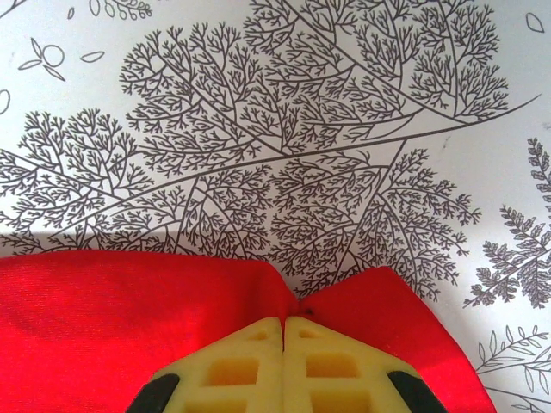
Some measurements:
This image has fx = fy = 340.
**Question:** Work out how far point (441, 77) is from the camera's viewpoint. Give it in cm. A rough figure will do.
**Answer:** I'd say 9cm.

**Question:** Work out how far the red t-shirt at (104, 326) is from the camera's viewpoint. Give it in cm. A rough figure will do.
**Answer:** I'd say 9cm.

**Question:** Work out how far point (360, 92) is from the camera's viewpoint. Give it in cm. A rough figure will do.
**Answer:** I'd say 9cm.

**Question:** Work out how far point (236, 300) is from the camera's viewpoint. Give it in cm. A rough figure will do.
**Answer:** I'd say 9cm.

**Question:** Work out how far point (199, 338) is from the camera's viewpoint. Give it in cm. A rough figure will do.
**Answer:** I'd say 9cm.

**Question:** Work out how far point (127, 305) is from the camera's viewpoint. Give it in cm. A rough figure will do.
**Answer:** I'd say 9cm.

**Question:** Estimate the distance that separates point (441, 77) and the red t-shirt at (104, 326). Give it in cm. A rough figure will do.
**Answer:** roughly 12cm

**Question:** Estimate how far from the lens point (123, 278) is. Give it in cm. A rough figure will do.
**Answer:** Looks like 9cm.

